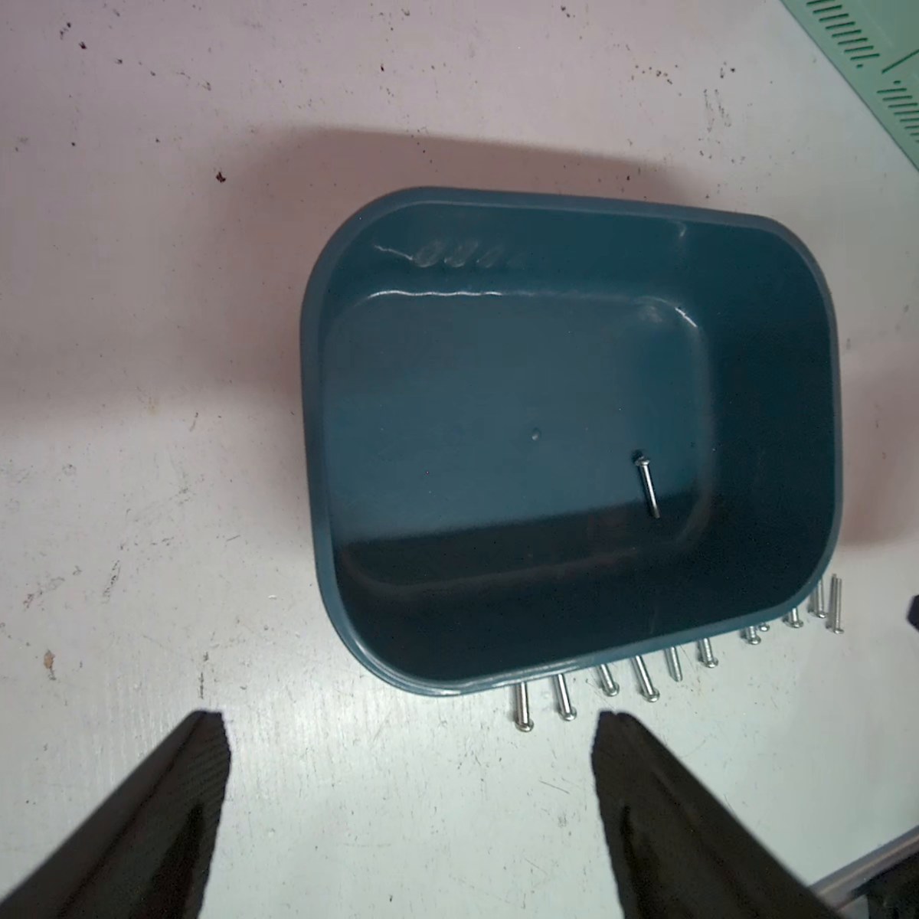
Query: State whether the screw at (646, 684) appears left or right of the gripper. Return JSON.
Result: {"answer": "right"}
Query: Along the gripper's pointing direction, how far is the fingertip plane from the screw at (646, 684) in centimetres? Return JSON.
Result: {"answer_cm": 13.3}
